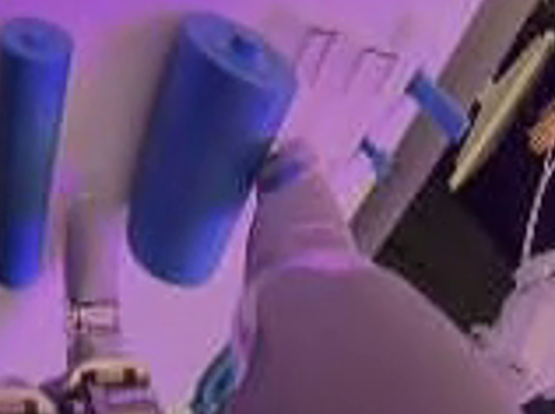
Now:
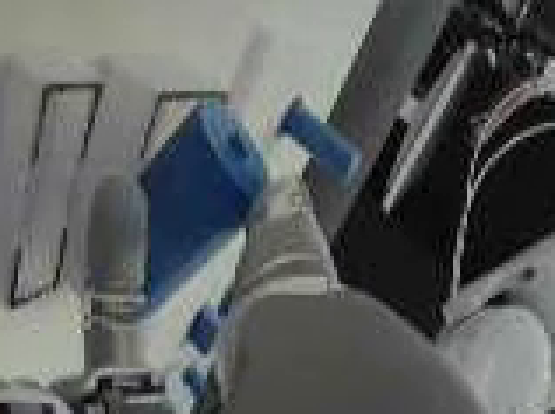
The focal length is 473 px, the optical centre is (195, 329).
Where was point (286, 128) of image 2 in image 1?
[412, 88]
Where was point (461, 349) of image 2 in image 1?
[532, 307]
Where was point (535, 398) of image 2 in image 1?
out of view
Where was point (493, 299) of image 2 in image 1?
out of view
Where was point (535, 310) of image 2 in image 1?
out of view
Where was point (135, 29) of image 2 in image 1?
out of view
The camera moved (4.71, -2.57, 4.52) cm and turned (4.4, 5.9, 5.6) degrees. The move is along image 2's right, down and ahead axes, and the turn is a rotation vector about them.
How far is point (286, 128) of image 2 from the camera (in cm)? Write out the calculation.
Same point in image 1: (412, 88)
Lens distortion: too large to triangulate
Estimated depth ≈ 23.3 cm
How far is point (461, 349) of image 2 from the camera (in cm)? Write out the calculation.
Same point in image 1: (532, 307)
Lens distortion: too large to triangulate
Estimated depth ≈ 33.4 cm
